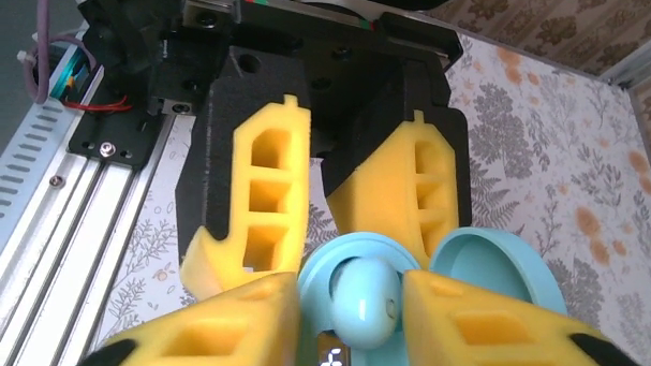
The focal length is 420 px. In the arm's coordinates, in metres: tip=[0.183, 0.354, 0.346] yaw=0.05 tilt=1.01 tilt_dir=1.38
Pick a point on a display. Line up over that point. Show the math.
Display: pixel (333, 351)
Going straight down, the gripper lands at: (348, 292)
Error right in the picture ≈ -0.002 m
Error up in the picture ≈ -0.011 m
Picture right, in the arm's axes = (cos(yaw), sin(yaw)) = (cos(0.05), sin(0.05)) = (0.999, 0.050)
Picture up, in the arm's axes = (-sin(yaw), cos(yaw)) = (-0.050, 0.999)
Move = error right · picture right + error up · picture up = -0.002 · (0.999, 0.050) + (-0.011) · (-0.050, 0.999) = (-0.001, -0.011) m
Goal = tip + move = (0.183, 0.354) + (-0.001, -0.011) = (0.182, 0.343) m
Length of the move = √((-0.001)² + (-0.011)²) = 0.011 m
Lined up already (within 0.02 m)? 0.011 < 0.02, so yes
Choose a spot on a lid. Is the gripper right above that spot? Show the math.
Lid: pixel (491, 260)
Going straight down, the gripper lands at: (348, 292)
Error right in the picture ≈ 0.036 m
Error up in the picture ≈ 0.008 m
Picture right, in the arm's axes = (cos(yaw), sin(yaw)) = (cos(0.05), sin(0.05)) = (0.999, 0.050)
Picture up, in the arm's axes = (-sin(yaw), cos(yaw)) = (-0.050, 0.999)
Move = error right · picture right + error up · picture up = 0.036 · (0.999, 0.050) + 0.008 · (-0.050, 0.999) = (0.036, 0.010) m
Goal = tip + move = (0.183, 0.354) + (0.036, 0.010) = (0.219, 0.364) m
Length of the move = √(0.036² + 0.010²) = 0.037 m
Lined up (within 0.02 m)? 0.037 ≥ 0.02, so no
